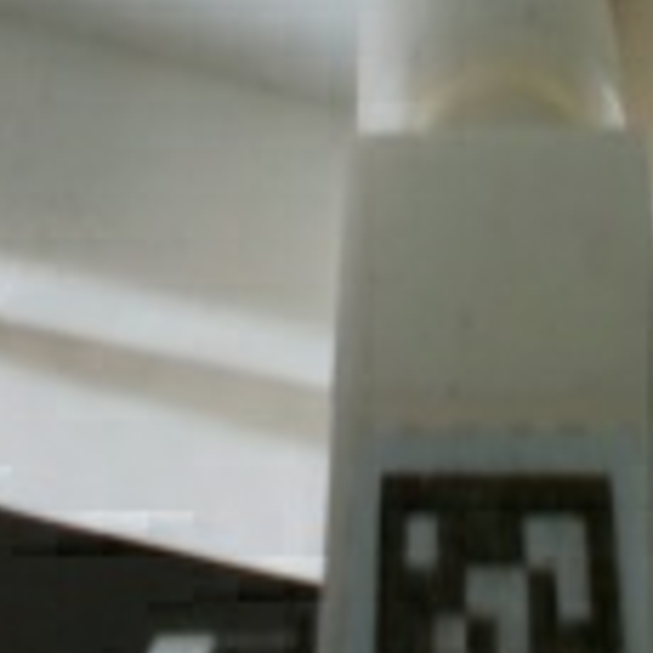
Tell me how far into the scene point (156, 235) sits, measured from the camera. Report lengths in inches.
4.9 in.
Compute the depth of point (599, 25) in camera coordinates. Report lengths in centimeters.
10.3 cm.
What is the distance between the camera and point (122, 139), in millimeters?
127 mm.
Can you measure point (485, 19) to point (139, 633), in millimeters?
142 mm.
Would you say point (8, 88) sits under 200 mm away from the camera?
Yes.
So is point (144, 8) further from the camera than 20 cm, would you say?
No.
